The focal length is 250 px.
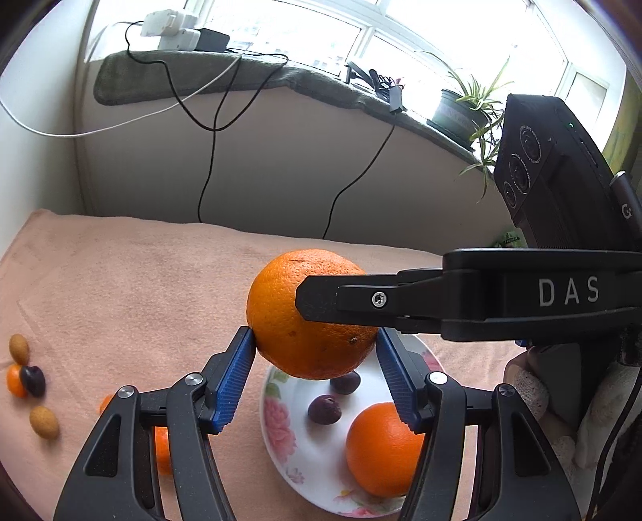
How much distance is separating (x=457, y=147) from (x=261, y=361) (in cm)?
52.3

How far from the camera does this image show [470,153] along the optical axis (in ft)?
1.412

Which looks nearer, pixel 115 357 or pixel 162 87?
pixel 115 357

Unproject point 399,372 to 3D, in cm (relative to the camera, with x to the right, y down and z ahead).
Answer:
(3.1, 3.9, 8.2)

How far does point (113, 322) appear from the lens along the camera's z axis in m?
0.154

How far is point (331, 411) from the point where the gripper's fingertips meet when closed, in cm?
7.8

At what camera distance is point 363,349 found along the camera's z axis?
111 millimetres

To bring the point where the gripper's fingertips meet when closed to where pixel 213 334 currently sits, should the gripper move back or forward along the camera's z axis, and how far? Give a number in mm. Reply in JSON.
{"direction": "forward", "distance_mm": 58}

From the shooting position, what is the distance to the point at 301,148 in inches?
13.80

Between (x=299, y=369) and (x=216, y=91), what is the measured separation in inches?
13.76

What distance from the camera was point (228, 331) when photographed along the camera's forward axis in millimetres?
196

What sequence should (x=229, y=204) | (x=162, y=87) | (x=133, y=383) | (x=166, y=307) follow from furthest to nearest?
(x=229, y=204) > (x=162, y=87) > (x=166, y=307) > (x=133, y=383)

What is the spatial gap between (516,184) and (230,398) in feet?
0.563

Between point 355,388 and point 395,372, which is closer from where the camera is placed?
point 395,372

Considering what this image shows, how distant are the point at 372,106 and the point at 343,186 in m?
0.154

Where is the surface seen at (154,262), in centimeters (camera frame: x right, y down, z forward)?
(-16.2, -0.4, 20.9)

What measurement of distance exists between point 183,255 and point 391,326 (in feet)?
0.735

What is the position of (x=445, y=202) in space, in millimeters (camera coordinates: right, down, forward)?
(306, -153, 514)

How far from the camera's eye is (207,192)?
0.364 meters

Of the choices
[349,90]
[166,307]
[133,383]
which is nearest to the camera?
[133,383]

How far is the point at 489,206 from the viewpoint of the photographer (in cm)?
56.9

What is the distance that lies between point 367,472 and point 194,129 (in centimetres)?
42.5

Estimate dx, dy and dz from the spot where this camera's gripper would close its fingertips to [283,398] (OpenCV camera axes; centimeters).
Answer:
(-2.3, 5.8, 2.3)

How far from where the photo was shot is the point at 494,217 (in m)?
0.608

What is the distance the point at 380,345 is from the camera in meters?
0.108

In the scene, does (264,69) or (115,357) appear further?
(264,69)

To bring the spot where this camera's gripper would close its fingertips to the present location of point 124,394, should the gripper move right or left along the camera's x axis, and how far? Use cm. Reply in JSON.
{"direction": "left", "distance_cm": 6.5}
